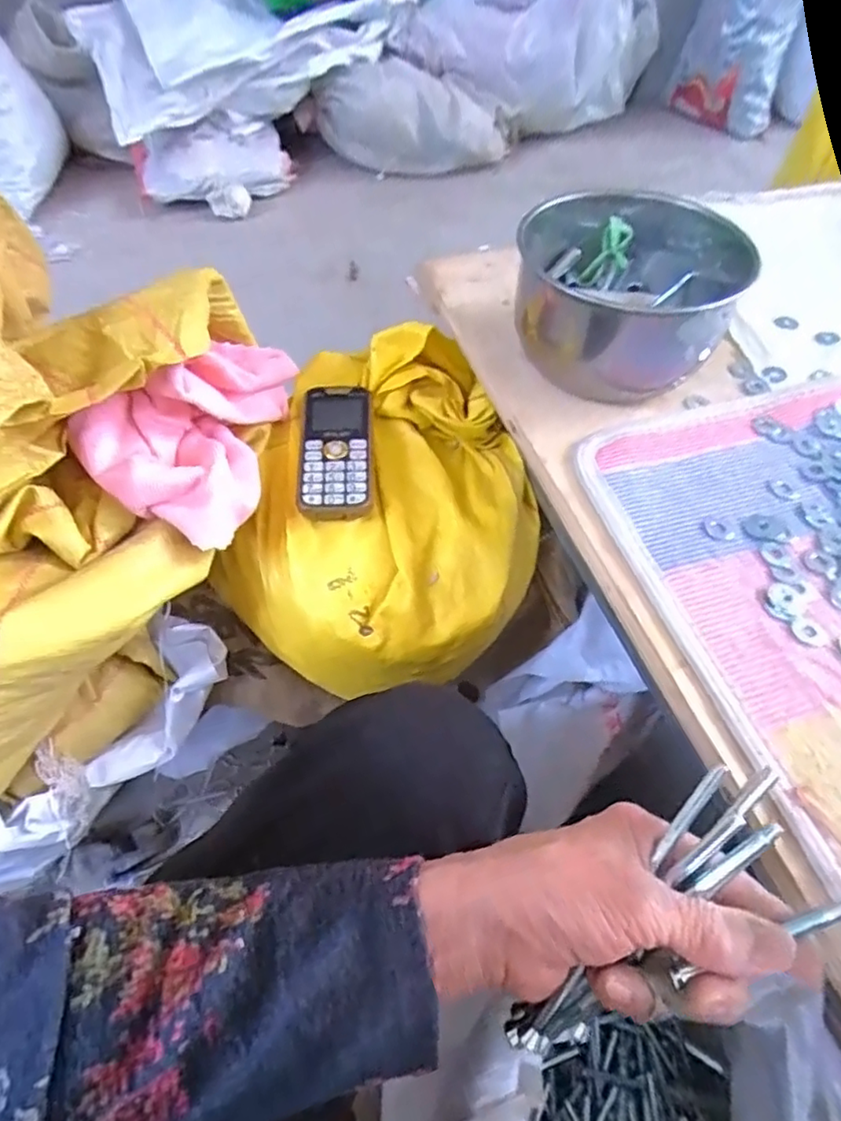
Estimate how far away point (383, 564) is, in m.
0.46
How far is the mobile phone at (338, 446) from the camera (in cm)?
49.9
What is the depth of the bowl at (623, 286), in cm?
48.4
